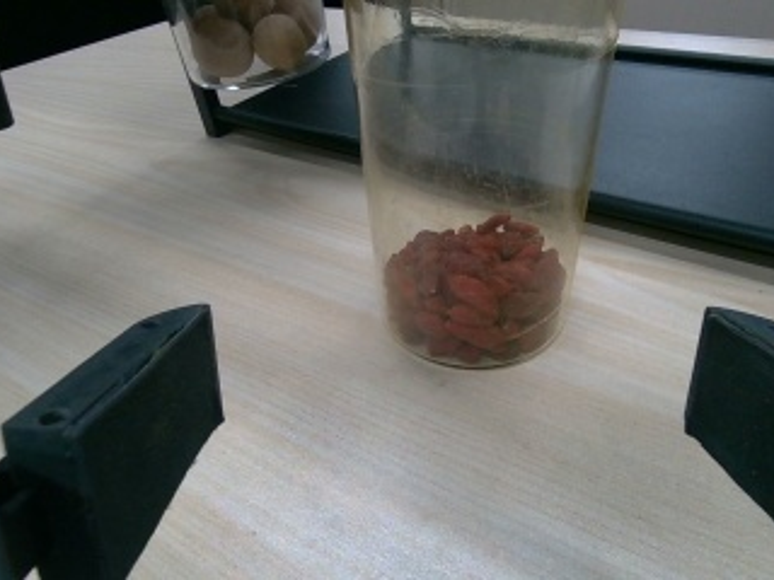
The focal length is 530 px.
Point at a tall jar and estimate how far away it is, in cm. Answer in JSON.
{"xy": [480, 71], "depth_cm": 11.4}
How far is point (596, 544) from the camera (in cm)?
12.1
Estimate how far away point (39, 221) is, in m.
0.25
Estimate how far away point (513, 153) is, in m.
0.12
